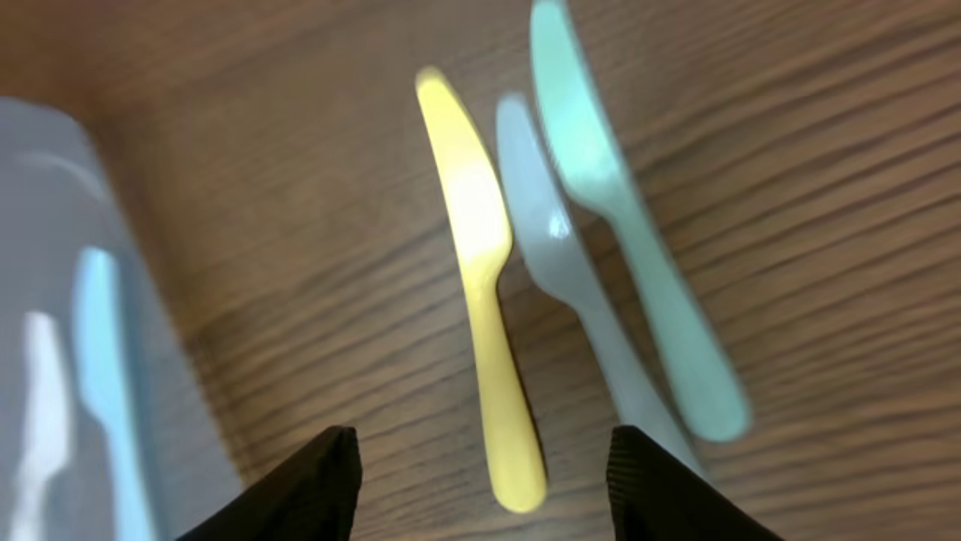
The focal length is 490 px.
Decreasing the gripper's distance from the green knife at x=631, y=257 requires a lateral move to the right.
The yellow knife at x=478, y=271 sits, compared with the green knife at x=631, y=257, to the left in the photo.
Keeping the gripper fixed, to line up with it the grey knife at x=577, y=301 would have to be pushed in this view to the left.
